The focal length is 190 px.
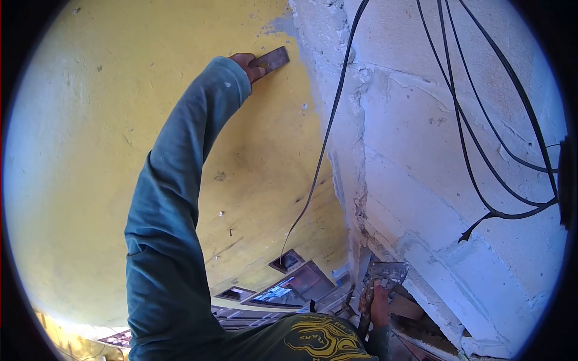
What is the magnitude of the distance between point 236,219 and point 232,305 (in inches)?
31.04

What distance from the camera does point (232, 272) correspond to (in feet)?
2.207

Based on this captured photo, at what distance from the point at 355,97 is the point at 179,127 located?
29.4 centimetres

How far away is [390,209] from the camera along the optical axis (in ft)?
1.569

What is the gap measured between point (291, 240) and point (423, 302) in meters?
0.659

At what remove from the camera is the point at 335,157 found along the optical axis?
0.552 m

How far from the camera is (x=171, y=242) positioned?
0.673 ft

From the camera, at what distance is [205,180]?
403 mm

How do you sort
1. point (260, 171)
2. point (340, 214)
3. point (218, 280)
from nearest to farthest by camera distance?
1. point (260, 171)
2. point (218, 280)
3. point (340, 214)

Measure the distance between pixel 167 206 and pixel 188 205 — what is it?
3.3 cm

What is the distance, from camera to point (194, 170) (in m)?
0.226

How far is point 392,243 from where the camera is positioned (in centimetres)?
58.5

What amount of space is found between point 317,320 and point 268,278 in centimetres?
58.2

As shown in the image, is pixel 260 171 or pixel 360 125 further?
pixel 260 171

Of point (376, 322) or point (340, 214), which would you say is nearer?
point (376, 322)

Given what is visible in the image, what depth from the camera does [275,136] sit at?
43.2 centimetres

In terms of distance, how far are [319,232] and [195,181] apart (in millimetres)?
676

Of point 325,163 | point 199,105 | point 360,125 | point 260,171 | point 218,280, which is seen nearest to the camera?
point 199,105

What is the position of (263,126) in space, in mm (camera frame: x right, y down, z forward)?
(-55, -126, 401)

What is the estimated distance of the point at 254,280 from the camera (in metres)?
0.813

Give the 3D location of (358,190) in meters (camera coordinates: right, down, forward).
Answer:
(0.225, 0.027, 0.563)

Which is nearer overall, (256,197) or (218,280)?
(256,197)

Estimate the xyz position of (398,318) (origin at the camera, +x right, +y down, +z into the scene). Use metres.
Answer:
(1.449, 1.798, 1.618)
